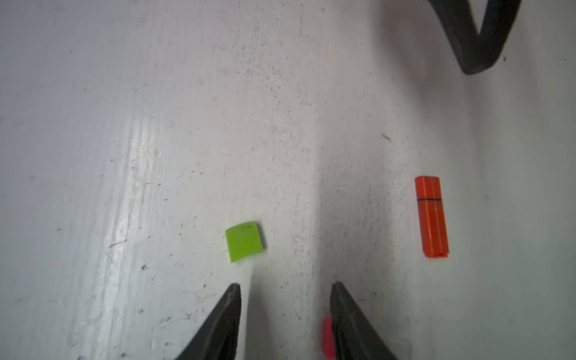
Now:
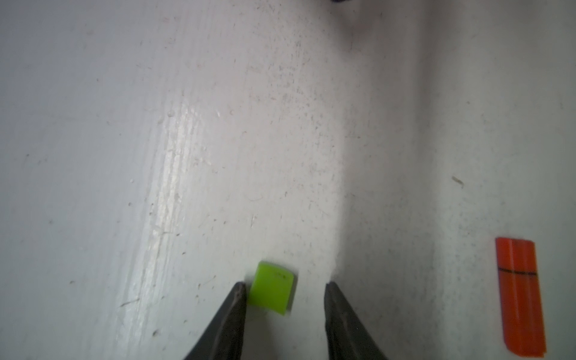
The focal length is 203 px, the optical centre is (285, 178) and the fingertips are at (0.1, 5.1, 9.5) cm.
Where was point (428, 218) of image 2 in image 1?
[366, 165]
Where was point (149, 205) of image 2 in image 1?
[131, 161]
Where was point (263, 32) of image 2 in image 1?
[226, 17]
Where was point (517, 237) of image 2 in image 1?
[428, 175]
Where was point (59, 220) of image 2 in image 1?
[42, 176]
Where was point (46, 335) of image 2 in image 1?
[38, 276]
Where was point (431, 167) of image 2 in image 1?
[367, 127]
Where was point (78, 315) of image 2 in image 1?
[68, 257]
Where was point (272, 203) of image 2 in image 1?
[241, 157]
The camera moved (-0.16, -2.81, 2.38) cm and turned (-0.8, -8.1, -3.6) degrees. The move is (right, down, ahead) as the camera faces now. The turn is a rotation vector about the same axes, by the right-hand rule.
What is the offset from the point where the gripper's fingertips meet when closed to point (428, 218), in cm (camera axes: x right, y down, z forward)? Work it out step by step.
In image 1: (366, 165)
Lens distortion: small
With the camera's turn undone = (366, 165) rotated by (0.8, 8.1, 3.6) degrees = (402, 168)
Disparity in y = 168 - 218 = -50 px
Pixels from centre = 168 - 178 = -10 px
Depth = (focal length × move down - pixels from centre × move ahead) / disparity = (203 × (-2.81) - (-10) × 2.38) / (-50) = (-570.43 - (-23.8)) / (-50) = -546.63 / (-50) = 10.9 cm
Right of the camera = (x - centre x) × depth / focal length = (428 - 285) × 10.9 / 203 = 7.7 cm
Down from the camera = (y - centre y) × depth / focal length = (218 - 178) × 10.9 / 203 = 2.1 cm
Offset = (right, down, depth) - fingertips = (7.7, 2.1, 10.9) - (0.1, 5.1, 9.5) = (7.6, -3.0, 1.4) cm
Between the fingers? no
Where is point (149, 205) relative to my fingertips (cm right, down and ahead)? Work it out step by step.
In image 1: (131, 161)
Lens distortion: small
With the camera's turn undone = (131, 161) rotated by (0.8, 8.1, 3.6) degrees = (173, 152)
Disparity in y = 152 - 205 = -53 px
Pixels from centre = 152 - 178 = -26 px
Depth = (focal length × move down - pixels from centre × move ahead) / disparity = (203 × (-2.81) - (-26) × 2.38) / (-53) = (-570.43 - (-61.88)) / (-53) = -508.55 / (-53) = 9.6 cm
Right of the camera = (x - centre x) × depth / focal length = (149 - 285) × 9.6 / 203 = -6.4 cm
Down from the camera = (y - centre y) × depth / focal length = (205 - 178) × 9.6 / 203 = 1.3 cm
Offset = (right, down, depth) - fingertips = (-6.4, 1.3, 9.6) - (0.1, 5.1, 9.5) = (-6.5, -3.8, 0.1) cm
Between the fingers? no
